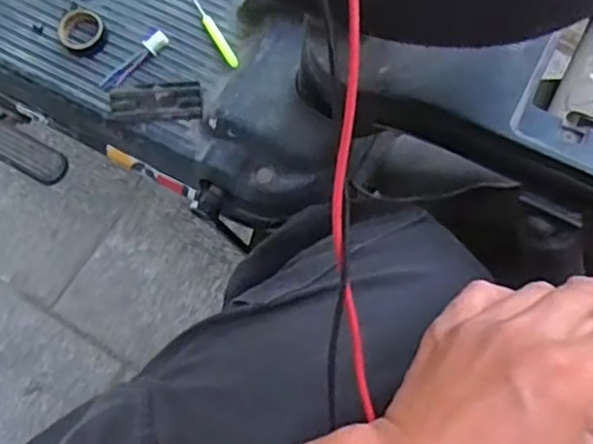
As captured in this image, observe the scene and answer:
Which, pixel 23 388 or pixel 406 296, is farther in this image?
pixel 23 388

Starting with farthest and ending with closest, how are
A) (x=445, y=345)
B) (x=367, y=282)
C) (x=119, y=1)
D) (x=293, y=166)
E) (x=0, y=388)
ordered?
(x=0, y=388), (x=119, y=1), (x=293, y=166), (x=367, y=282), (x=445, y=345)

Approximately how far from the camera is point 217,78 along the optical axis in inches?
24.87

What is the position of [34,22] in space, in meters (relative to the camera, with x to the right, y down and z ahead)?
(-0.259, -0.196, 0.663)

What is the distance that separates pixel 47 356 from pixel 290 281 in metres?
0.51

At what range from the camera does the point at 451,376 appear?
299mm

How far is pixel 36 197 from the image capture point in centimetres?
88.9

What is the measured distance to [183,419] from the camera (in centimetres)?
39.2

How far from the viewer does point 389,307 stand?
1.273 ft

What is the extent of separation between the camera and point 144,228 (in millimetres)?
885

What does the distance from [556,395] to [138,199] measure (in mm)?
710

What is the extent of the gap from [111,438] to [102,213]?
21.07 inches

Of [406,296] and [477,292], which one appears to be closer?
[477,292]

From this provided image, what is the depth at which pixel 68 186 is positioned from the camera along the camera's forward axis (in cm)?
89.7

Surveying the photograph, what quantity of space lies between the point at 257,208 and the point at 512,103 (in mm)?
269

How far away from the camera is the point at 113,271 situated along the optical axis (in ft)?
2.83

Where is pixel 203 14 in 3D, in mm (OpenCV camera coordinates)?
(-91, -202, 656)

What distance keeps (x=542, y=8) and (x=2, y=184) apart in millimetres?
789

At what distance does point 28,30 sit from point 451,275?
48.5 cm

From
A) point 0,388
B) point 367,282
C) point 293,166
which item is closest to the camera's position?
point 367,282

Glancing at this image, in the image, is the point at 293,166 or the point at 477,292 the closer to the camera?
the point at 477,292

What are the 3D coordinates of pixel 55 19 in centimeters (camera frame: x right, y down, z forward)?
(-23.5, -19.7, 65.5)

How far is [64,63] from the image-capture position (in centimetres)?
64.2
